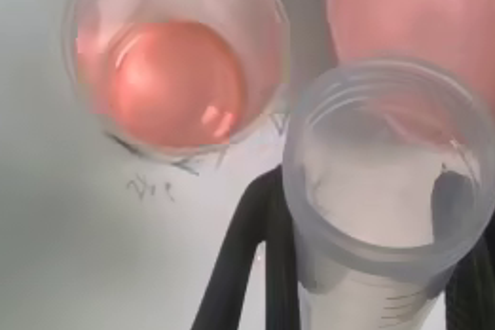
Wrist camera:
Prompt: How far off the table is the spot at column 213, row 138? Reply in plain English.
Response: It's 0.0 centimeters up.

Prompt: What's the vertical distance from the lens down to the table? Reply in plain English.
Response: It's 33.0 centimeters up.

